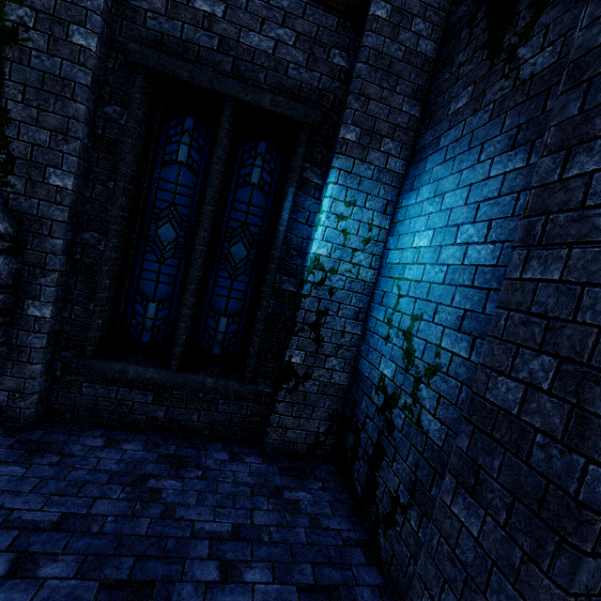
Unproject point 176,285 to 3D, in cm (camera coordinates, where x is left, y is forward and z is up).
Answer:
(177, 428, 21)

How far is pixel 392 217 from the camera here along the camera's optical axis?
13.3 ft

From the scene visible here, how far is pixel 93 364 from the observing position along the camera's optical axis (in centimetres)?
376

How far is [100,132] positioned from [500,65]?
4322mm

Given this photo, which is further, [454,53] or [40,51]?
[454,53]

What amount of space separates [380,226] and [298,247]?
1148 millimetres

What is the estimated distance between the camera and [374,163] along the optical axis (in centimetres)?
391

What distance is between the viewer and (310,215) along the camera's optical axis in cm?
414

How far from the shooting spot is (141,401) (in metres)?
4.05

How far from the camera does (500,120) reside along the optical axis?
105 inches

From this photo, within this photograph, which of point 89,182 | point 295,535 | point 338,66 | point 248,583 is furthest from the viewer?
point 338,66

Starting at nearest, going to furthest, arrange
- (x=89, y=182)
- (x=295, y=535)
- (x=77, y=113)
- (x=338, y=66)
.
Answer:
1. (x=295, y=535)
2. (x=77, y=113)
3. (x=89, y=182)
4. (x=338, y=66)

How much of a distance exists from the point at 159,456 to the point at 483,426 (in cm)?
353

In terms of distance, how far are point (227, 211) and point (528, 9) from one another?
12.1 feet

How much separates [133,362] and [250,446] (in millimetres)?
1971

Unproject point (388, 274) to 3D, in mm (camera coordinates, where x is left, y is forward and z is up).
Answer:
(-1185, 4055, 348)

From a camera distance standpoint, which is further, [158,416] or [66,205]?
[158,416]

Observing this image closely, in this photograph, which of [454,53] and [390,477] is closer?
[390,477]

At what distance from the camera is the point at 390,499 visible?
2.99 m

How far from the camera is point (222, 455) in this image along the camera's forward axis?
392 cm

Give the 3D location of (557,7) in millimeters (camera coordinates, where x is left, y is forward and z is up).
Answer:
(-1988, 2326, 2264)

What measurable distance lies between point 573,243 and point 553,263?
0.41 feet

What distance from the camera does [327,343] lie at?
4.12 m
